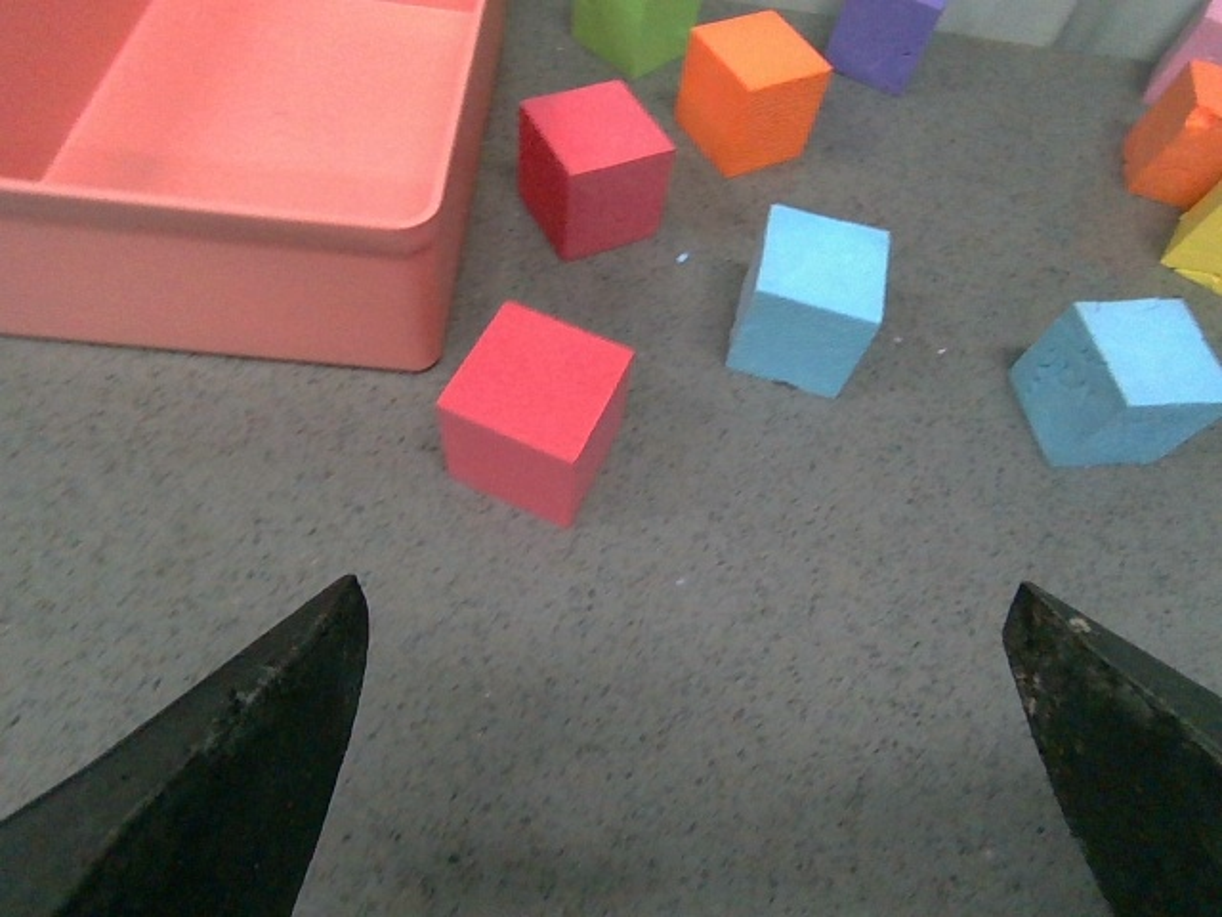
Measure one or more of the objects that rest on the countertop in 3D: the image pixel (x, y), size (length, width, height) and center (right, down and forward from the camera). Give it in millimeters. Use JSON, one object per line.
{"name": "pink cube", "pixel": [529, 419], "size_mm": [62, 61, 59], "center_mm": [-30, -14, 322]}
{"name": "light blue cube", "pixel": [812, 300], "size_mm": [62, 62, 59], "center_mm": [93, -74, 376]}

